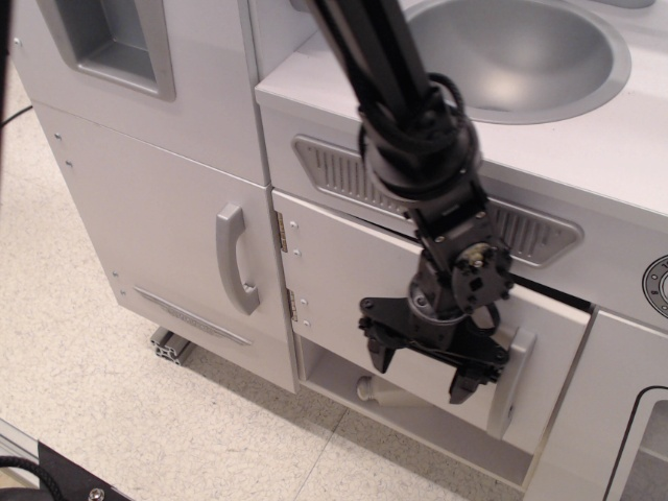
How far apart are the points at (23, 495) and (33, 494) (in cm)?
0.4
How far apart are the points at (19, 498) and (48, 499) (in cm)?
1.2
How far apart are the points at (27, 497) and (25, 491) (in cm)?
0.3
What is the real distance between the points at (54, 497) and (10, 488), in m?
0.020
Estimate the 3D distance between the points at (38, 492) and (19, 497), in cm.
0.7
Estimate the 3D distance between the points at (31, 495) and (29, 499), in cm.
0.2
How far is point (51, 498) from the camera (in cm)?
25.6
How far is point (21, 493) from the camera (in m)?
0.257
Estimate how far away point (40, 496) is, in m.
0.256
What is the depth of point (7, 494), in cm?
25.7
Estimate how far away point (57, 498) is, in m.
0.256
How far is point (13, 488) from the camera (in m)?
0.259
